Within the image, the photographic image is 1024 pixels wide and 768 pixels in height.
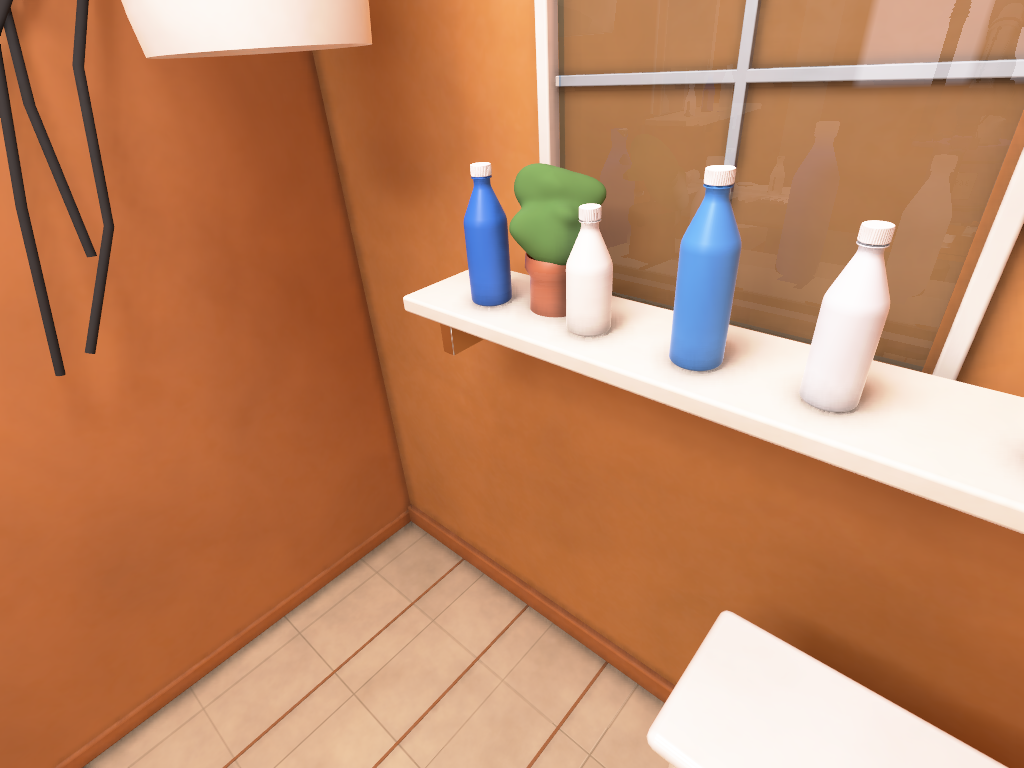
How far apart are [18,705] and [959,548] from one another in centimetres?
193.4

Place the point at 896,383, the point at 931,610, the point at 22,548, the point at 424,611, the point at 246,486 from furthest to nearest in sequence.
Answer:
the point at 424,611
the point at 246,486
the point at 22,548
the point at 931,610
the point at 896,383

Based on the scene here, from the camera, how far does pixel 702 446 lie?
1029mm

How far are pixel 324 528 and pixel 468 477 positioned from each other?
530mm

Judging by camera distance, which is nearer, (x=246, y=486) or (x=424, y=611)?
(x=246, y=486)

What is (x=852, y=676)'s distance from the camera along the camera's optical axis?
3.366 ft

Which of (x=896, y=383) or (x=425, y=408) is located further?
(x=425, y=408)

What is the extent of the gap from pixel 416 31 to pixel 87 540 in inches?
52.82

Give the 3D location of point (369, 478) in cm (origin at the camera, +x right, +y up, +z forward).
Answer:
(-49.3, -32.7, 187.0)

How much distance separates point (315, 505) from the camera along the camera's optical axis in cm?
173.0

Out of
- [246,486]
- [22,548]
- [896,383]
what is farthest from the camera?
[246,486]

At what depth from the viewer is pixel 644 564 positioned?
4.247 ft

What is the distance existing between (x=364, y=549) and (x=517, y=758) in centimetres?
86.7

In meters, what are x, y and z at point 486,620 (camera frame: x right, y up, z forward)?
(-0.081, -0.749, 1.711)

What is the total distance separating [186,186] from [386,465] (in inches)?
41.66

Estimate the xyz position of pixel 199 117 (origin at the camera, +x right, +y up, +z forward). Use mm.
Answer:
(-675, 576, 1167)

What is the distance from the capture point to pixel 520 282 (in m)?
0.992

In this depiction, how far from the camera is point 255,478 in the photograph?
5.048ft

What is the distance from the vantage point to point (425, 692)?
1528mm

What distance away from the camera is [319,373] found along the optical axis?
159.0cm

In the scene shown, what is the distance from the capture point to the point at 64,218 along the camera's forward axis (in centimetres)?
105.2

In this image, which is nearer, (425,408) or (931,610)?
(931,610)

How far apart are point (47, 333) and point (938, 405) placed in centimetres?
139.9
